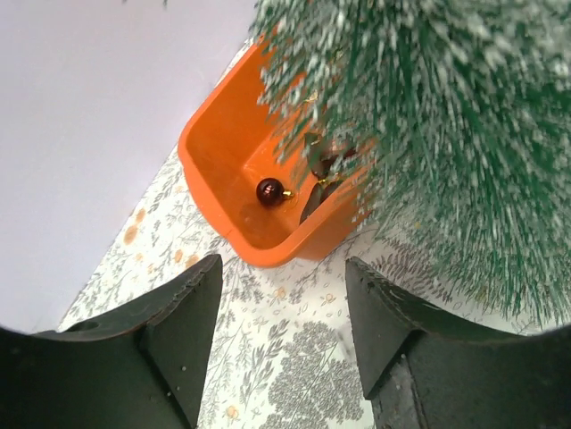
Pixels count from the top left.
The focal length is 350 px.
the dark red bauble near x=270, y=189 span across (millimeters) ... 36
